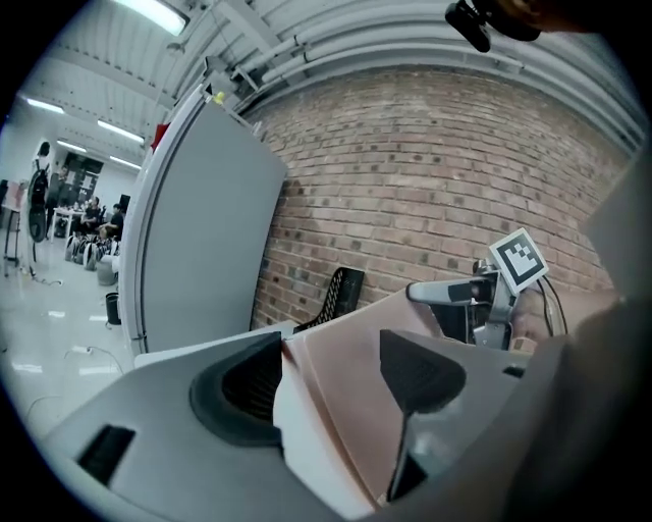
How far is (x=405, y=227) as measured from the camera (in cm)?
53.0

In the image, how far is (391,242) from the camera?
0.55 metres

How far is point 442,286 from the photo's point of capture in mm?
162

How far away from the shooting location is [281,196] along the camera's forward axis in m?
0.82

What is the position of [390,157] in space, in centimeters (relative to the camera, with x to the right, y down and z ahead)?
(27.2, -44.2, 57.3)

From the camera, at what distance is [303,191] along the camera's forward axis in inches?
29.60

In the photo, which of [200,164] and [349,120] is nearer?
[200,164]

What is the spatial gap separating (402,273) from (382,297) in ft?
0.37

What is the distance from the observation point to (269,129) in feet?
3.25

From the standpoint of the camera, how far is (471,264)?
41.9 cm

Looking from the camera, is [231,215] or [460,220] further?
[231,215]

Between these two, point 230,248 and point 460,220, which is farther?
point 230,248

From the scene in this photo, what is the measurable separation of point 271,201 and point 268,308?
1.808 ft

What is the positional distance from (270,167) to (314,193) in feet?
0.80

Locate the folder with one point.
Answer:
(346,399)

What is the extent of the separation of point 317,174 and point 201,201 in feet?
1.77

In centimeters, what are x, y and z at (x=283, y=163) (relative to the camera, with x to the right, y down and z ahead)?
(-22.7, -48.6, 69.6)

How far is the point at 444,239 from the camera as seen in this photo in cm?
46.8
